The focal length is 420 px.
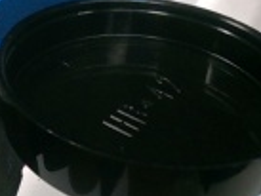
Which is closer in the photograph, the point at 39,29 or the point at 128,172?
the point at 128,172

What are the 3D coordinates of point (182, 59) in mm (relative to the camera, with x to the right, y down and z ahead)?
(10, -8, 85)

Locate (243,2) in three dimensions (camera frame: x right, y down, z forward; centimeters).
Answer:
(6.1, -5.1, 22.6)

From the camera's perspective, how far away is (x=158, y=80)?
0.270 ft

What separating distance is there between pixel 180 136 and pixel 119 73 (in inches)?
0.75

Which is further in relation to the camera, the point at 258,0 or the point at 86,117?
the point at 258,0

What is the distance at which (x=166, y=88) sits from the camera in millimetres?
81

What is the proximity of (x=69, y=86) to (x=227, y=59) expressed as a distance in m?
0.03

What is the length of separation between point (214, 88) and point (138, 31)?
0.063 feet

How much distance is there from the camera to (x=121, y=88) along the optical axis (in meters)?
0.08

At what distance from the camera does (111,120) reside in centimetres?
7.3

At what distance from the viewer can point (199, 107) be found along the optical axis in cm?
7.8

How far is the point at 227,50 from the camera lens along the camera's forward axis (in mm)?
83

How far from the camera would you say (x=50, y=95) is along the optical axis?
7.5 centimetres

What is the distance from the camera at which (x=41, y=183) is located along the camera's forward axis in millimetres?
174

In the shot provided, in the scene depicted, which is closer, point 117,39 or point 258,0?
point 117,39

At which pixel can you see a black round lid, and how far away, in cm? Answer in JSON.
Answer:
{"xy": [147, 117], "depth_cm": 7.5}
